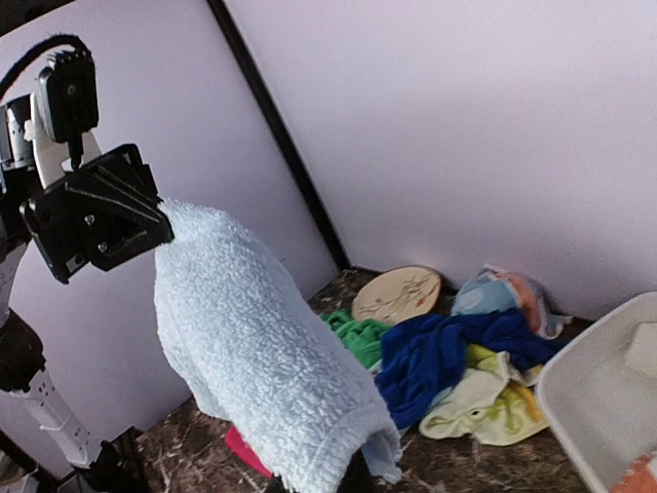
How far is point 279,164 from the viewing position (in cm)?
84.5

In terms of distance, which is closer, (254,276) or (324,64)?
(254,276)

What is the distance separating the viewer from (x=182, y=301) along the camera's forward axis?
0.150 m

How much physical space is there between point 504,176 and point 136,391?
0.868 m

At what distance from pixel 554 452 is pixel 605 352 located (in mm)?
145

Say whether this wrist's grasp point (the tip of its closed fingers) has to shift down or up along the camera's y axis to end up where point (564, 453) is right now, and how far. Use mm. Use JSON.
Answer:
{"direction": "down", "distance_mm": 201}

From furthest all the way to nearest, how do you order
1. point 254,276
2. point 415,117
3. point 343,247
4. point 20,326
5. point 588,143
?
point 343,247, point 415,117, point 20,326, point 588,143, point 254,276

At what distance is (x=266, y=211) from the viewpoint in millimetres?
841

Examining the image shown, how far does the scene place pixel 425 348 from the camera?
53.2 centimetres

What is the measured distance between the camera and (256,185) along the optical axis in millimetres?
818

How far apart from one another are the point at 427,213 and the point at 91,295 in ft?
2.336

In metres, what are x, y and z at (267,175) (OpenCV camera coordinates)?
(-0.124, -0.173, 0.830)

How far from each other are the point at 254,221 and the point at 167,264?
26.19 inches

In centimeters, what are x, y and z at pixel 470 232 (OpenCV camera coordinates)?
(28.0, -2.7, 61.0)

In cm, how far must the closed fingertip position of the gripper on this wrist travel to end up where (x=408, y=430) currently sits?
43.7

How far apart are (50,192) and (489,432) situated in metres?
0.526

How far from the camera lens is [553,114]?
0.371 metres

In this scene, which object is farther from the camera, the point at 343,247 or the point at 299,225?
the point at 343,247

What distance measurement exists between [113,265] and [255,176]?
2.075 ft

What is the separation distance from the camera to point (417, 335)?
1.886 ft

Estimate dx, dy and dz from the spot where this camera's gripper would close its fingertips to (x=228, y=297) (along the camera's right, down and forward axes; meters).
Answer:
(-0.038, -0.031, 0.048)

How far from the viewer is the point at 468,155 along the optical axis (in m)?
0.524

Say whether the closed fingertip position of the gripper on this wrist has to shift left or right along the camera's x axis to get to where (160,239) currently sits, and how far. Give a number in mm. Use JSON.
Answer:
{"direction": "left", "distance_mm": 88}

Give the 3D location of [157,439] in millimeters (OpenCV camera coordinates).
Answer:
(-354, 421, 637)

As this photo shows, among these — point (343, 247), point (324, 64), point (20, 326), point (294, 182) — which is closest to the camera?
point (20, 326)

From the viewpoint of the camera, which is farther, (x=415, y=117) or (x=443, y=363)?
(x=415, y=117)

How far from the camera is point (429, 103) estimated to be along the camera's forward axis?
52.2 cm
